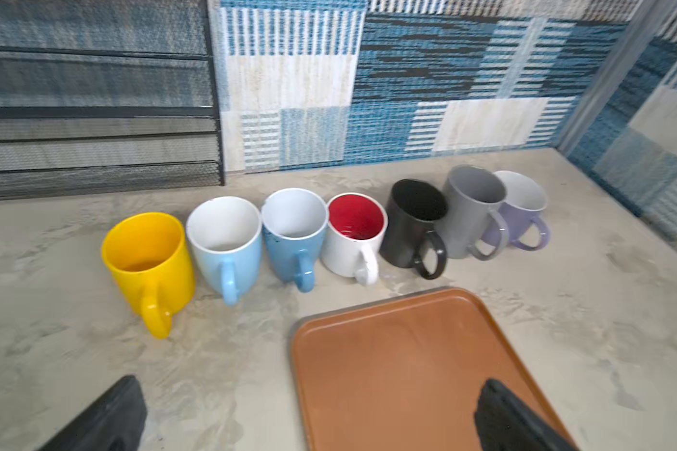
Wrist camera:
In the image, to move the purple mug located at [533, 202] to the brown tray located at [394, 363], is the direction down or up?
Down.
What camera-frame translation would place the yellow mug located at [144, 251] exactly where the brown tray located at [394, 363] is (left/right, up/down, forward/back)?
11.8 inches right / 4.9 inches down / 0.3 inches back.
From the camera's view, to reach the purple mug located at [533, 202], which way must the yellow mug located at [144, 251] travel horizontally?
Right.
